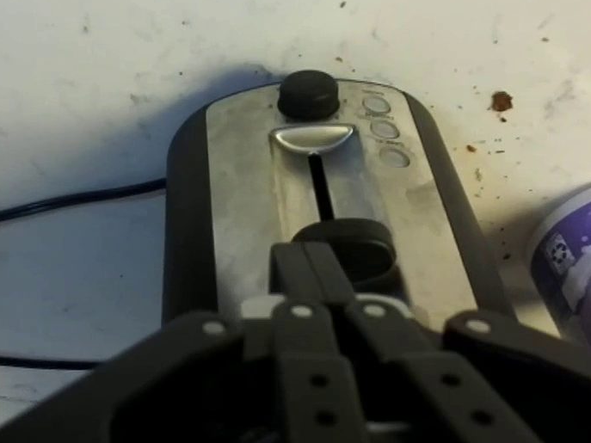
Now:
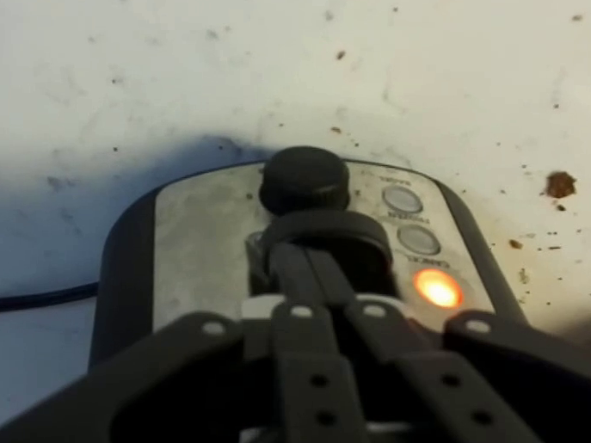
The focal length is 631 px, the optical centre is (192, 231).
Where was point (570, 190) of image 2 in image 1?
[509, 106]
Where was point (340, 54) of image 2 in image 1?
[342, 4]
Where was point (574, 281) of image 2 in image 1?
[516, 179]
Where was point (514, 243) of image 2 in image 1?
[470, 148]
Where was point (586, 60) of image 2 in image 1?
[515, 8]
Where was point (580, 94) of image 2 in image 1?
[512, 32]
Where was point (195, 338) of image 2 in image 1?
on the gripper
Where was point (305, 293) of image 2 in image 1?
on the gripper
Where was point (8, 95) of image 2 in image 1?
[108, 33]
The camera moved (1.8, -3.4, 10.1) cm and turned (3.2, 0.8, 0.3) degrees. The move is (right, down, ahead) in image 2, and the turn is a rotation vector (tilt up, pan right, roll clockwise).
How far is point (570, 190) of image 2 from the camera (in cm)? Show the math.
In image 1: (509, 106)
Lens distortion: small
Corrected for the turn = (509, 106) rotated by (-3.2, -0.8, -0.3) degrees = (495, 141)
Disparity in x = 495 - 570 = -75 px
Pixels from centre = 495 - 192 = 303 px
Depth = (focal length * move right - pixels from centre * move ahead) / disparity = (631 * 1.8 - 303 * 10.1) / (-75) = (1135.8 - 3060.3) / (-75) = -1924.5 / (-75) = 25.7 cm
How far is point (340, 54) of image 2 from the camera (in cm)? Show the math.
In image 1: (342, 4)
Lens distortion: small
Corrected for the turn = (342, 4) rotated by (-3.2, -0.8, -0.3) degrees = (329, 43)
Disparity in x = 329 - 340 = -11 px
Pixels from centre = 329 - 192 = 137 px
Depth = (focal length * move right - pixels from centre * move ahead) / disparity = (631 * 1.8 - 137 * 10.1) / (-11) = (1135.8 - 1383.7) / (-11) = -247.9 / (-11) = 22.5 cm
